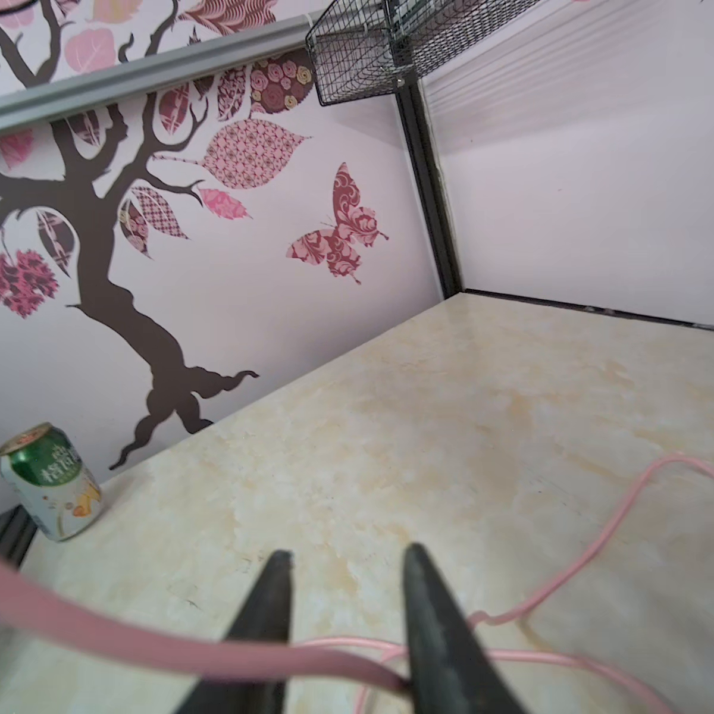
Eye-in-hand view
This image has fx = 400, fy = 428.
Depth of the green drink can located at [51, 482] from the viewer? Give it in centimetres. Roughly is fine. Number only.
43
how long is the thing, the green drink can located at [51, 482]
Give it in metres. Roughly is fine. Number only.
0.12
